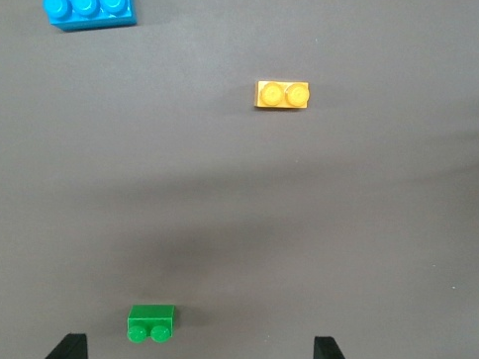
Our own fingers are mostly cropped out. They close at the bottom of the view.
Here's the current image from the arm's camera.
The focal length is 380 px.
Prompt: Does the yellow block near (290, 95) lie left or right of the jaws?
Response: right

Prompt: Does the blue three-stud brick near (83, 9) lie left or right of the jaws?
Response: left

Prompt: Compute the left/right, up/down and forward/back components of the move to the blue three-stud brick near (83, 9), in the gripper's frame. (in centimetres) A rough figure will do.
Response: 15 cm left, then 25 cm up, then 27 cm forward

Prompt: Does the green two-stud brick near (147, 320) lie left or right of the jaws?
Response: left

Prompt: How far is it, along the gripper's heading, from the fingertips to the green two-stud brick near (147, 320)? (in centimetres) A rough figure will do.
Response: roughly 37 cm

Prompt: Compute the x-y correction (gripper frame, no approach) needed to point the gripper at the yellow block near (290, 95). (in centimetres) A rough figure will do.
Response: 9 cm right, then 16 cm up

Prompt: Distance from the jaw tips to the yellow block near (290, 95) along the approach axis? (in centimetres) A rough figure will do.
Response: roughly 31 cm

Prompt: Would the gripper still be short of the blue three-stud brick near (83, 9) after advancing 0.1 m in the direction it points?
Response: yes

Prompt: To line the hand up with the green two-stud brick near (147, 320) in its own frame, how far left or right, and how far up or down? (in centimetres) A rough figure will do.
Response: 10 cm left, then 14 cm down

